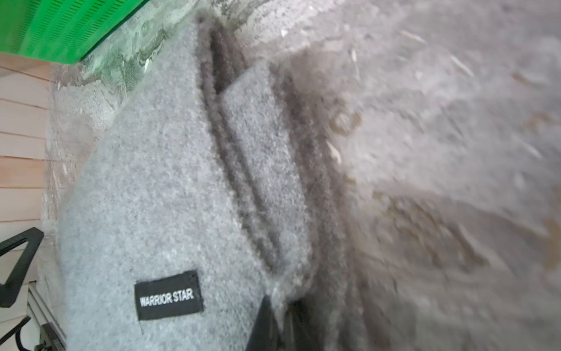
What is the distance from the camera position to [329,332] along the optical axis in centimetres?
8.5

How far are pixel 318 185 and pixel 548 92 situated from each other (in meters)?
0.077

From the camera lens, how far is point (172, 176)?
4.73 inches

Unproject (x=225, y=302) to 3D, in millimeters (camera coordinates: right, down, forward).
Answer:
(-25, 54, 102)

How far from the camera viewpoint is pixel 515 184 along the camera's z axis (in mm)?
70

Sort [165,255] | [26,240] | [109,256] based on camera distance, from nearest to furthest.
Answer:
[165,255] < [109,256] < [26,240]

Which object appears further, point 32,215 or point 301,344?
point 32,215

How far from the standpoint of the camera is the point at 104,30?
0.901ft

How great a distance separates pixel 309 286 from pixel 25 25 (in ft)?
1.221

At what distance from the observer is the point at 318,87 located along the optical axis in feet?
0.368

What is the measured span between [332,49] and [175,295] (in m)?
0.137

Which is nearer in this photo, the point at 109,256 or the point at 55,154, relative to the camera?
the point at 109,256

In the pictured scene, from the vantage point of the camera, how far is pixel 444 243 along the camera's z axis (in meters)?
0.079

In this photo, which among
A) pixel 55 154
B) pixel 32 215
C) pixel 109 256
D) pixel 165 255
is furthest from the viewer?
pixel 32 215

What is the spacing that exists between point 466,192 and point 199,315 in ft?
0.399

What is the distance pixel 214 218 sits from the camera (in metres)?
0.104

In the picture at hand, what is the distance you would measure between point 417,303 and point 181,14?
247mm

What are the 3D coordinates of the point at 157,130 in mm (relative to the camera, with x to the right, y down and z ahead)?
(-71, -24, 132)

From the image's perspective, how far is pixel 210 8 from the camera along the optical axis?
0.171 meters

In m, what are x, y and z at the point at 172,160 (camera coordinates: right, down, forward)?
(-0.057, -0.007, 0.121)

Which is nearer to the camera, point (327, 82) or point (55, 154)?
point (327, 82)

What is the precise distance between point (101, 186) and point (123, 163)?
3.7 centimetres

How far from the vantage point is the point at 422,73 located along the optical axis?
87 mm
